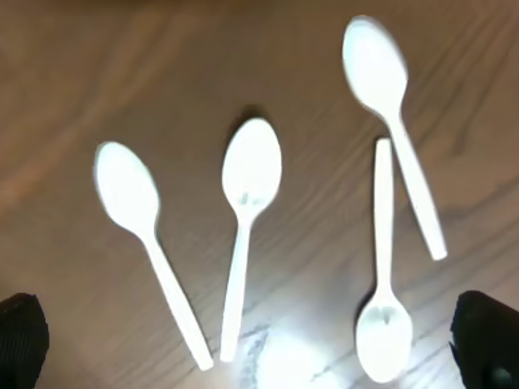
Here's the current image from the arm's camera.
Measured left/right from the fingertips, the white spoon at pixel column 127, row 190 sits 78 mm left.
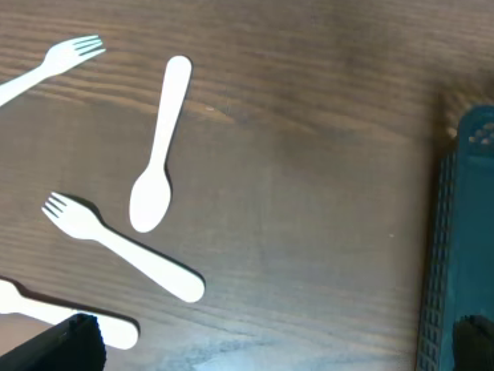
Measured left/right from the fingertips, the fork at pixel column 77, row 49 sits 179 mm left.
